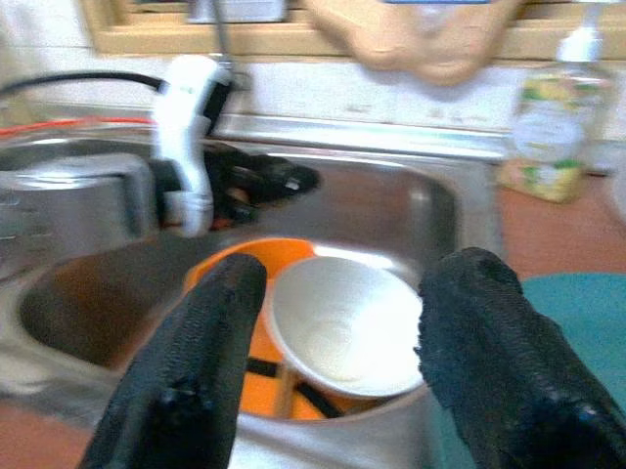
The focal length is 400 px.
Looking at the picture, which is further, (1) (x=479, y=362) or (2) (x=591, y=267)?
(2) (x=591, y=267)

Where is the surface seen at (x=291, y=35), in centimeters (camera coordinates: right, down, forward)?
(-2.9, -27.9, 56.2)

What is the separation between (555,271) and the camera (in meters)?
0.30

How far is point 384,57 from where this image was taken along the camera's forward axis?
1.653 feet

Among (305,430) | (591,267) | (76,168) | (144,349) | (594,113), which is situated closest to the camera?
(144,349)

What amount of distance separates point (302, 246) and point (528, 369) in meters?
0.43

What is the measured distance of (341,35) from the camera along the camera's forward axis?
20.60 inches

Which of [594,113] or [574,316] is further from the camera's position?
[594,113]

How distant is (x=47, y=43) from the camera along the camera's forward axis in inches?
27.99

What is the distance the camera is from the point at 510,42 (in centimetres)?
46.7

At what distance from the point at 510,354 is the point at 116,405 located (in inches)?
2.50

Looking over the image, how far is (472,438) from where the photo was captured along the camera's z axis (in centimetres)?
7.4

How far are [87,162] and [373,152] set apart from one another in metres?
0.36

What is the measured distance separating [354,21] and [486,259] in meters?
0.50

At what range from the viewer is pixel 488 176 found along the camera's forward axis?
444mm

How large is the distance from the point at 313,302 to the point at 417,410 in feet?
0.77

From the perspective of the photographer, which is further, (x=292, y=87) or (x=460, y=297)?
(x=292, y=87)

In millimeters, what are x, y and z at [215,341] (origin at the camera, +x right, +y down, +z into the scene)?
(-17, 19, 68)

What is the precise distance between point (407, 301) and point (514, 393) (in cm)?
35.4

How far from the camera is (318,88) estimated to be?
572 mm

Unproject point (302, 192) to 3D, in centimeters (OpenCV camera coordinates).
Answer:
(-0.8, -3.0, 31.5)

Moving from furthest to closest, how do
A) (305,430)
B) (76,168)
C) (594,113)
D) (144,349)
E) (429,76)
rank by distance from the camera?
(429,76)
(594,113)
(76,168)
(305,430)
(144,349)

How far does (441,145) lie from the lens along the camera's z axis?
51.0 cm
